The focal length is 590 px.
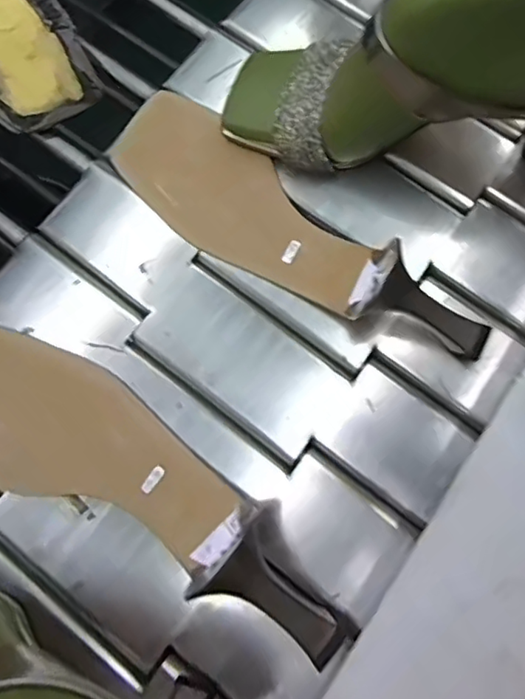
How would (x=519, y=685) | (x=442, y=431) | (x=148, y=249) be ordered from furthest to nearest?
(x=148, y=249) > (x=442, y=431) > (x=519, y=685)

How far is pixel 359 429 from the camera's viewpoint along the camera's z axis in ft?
1.164

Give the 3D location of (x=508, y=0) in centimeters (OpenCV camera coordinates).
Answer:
(10.5, -14.9, 22.1)

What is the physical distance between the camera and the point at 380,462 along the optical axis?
0.351 m

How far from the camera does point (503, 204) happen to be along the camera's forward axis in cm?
35.8

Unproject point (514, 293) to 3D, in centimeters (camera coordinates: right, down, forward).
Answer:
(15.6, -3.5, 34.8)

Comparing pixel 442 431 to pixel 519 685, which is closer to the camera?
pixel 519 685

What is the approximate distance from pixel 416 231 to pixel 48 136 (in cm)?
25.7

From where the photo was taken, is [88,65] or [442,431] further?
[88,65]

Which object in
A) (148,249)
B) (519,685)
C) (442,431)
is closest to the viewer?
(519,685)

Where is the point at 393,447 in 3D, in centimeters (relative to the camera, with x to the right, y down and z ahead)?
(7.8, 5.5, 35.0)

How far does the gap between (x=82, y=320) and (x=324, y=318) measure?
150mm

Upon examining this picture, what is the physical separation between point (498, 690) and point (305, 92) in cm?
32.5

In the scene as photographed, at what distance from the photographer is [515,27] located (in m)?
0.231

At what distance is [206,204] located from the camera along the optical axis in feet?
1.253

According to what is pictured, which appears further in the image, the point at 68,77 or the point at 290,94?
the point at 68,77

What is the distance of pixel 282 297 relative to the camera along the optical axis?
37.1cm

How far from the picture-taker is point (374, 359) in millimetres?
361

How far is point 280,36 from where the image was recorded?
0.394 meters

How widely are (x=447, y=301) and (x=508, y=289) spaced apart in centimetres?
3.8

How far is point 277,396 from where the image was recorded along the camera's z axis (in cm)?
36.5

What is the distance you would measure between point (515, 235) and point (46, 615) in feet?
1.143

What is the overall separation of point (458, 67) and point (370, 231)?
12.7cm
